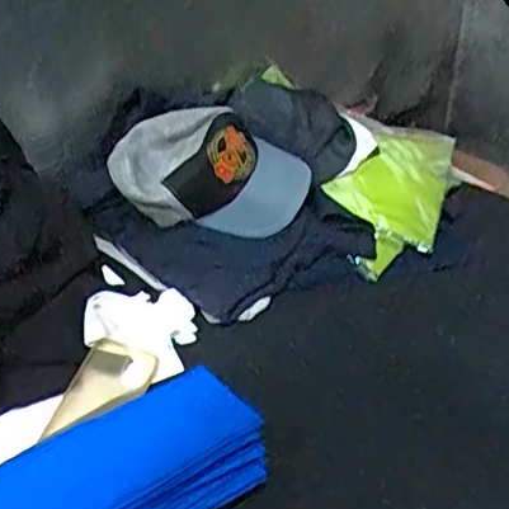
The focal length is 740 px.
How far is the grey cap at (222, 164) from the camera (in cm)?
95.5
